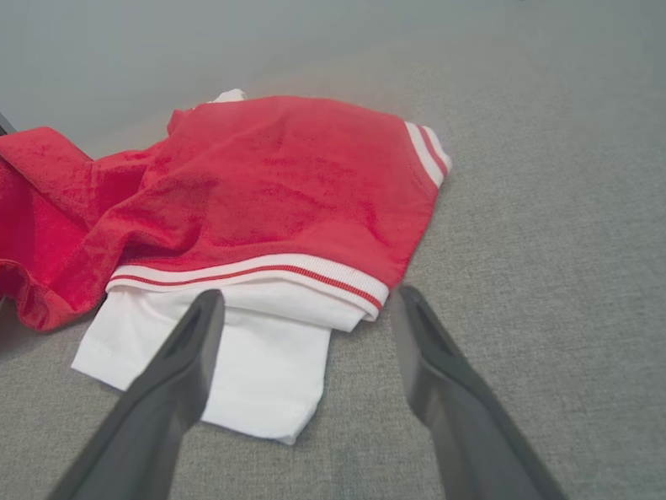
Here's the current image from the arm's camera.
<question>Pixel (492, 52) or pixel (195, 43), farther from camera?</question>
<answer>pixel (195, 43)</answer>
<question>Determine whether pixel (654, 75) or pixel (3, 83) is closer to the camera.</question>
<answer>pixel (654, 75)</answer>
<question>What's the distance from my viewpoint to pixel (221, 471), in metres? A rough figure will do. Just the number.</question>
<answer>0.17</answer>
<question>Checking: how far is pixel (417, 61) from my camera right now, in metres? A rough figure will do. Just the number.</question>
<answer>0.34</answer>
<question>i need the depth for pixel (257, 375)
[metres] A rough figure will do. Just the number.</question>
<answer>0.18</answer>
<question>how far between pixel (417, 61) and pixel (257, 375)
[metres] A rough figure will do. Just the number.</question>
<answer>0.28</answer>
